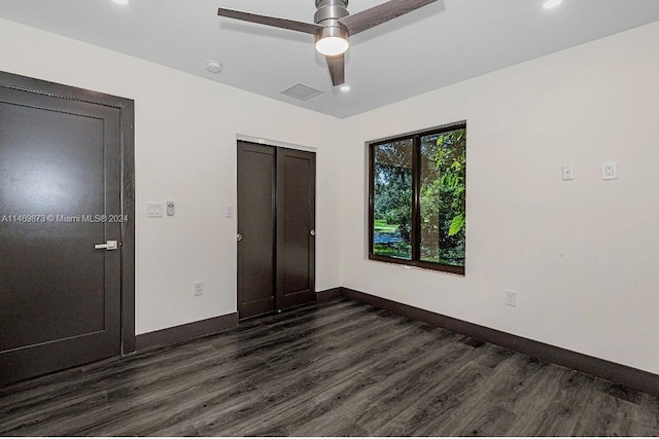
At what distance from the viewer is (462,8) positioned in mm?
2107

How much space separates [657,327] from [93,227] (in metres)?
4.42

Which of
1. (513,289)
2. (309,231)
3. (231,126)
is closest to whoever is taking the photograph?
(513,289)

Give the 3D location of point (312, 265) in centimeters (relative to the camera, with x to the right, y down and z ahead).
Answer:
(-24, 65, 432)

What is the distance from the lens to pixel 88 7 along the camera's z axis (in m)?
2.13

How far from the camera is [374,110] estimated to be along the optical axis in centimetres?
415

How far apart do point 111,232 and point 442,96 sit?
355cm

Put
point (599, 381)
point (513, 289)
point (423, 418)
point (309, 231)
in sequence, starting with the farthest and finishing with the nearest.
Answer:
point (309, 231), point (513, 289), point (599, 381), point (423, 418)

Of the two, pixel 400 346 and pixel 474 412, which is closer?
pixel 474 412

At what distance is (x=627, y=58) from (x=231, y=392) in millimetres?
3822

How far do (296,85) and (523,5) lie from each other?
2138mm

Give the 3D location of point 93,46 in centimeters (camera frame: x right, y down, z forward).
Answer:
(-199, -146, 261)

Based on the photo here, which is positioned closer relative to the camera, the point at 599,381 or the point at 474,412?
the point at 474,412

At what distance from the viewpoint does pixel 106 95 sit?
2682 millimetres

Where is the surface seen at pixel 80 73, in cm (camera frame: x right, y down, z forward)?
(-207, -122, 258)

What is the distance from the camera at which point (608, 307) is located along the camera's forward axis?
240cm

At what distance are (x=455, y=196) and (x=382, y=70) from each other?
61.2 inches

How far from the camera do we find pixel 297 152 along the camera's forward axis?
4.12m

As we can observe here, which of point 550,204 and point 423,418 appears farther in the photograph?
point 550,204

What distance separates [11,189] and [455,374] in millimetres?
3672

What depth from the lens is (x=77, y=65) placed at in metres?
2.56

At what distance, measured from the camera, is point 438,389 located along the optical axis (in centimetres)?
227

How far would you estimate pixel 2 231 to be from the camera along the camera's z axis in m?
2.28
